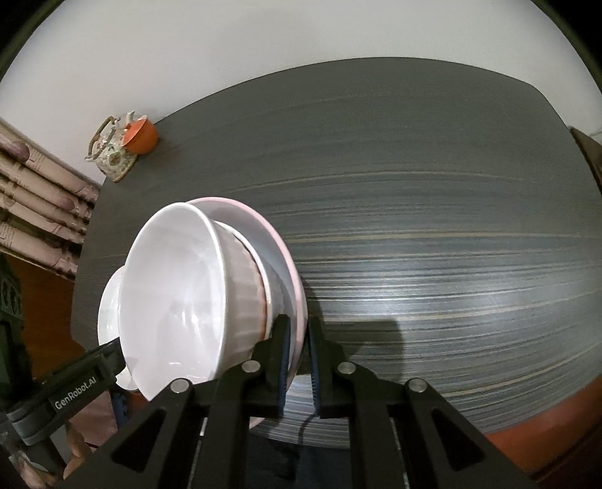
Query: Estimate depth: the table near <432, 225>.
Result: 19.4 cm
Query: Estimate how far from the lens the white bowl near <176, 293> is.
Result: 15.4 cm
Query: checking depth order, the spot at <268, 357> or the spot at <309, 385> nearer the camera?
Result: the spot at <268, 357>
